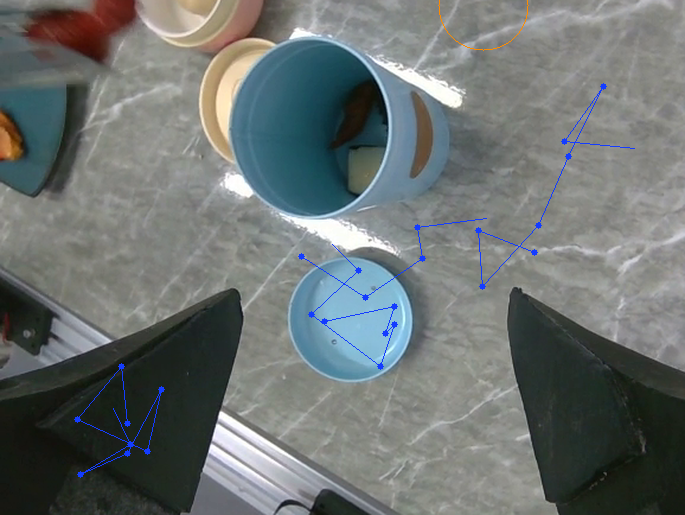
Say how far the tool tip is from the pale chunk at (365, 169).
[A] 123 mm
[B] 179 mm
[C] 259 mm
C
